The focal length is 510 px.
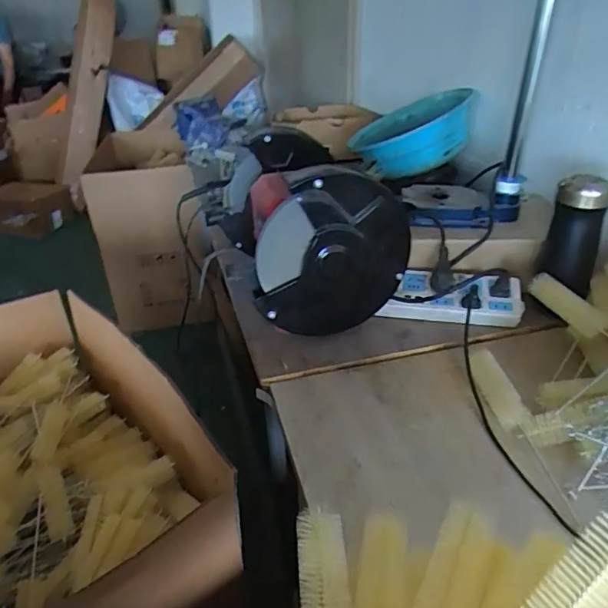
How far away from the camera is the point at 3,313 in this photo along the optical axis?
98.8cm

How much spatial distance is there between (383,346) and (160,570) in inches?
15.65

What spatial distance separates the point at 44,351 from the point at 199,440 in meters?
0.51

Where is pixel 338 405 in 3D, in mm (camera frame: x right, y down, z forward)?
(43, 127, 640)

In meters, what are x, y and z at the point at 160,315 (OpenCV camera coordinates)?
(-0.556, 0.046, 1.988)

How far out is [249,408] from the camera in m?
1.64

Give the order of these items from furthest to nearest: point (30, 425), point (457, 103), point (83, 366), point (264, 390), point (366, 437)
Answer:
point (457, 103) → point (83, 366) → point (30, 425) → point (264, 390) → point (366, 437)

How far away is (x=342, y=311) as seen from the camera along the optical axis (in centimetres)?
73.7

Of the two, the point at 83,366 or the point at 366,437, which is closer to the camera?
the point at 366,437

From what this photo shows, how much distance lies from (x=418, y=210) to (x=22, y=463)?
0.78m

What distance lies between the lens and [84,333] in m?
0.99

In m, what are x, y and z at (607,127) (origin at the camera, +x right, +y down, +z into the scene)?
(0.540, -0.314, 0.911)

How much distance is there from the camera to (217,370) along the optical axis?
5.658 feet

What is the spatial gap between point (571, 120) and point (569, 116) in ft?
0.06

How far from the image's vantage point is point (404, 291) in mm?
785

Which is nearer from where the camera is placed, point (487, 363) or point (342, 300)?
point (487, 363)

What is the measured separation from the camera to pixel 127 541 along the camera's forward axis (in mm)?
670

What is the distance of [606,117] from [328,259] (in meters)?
0.60

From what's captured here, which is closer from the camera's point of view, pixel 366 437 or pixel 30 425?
pixel 366 437

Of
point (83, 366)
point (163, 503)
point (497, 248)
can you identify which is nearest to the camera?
point (163, 503)

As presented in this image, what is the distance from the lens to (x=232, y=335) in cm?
167.3

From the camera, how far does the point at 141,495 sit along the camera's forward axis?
69.5 cm

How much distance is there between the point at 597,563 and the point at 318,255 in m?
0.46
